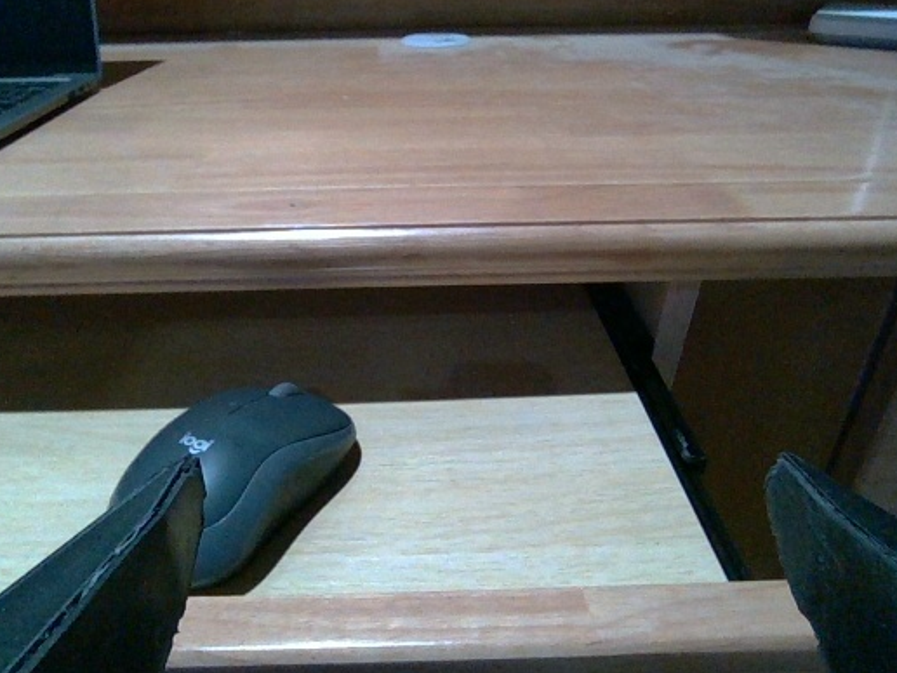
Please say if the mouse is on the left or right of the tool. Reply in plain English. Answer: The answer is left.
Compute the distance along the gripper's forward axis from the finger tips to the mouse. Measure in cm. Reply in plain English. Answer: Still 9.3 cm.
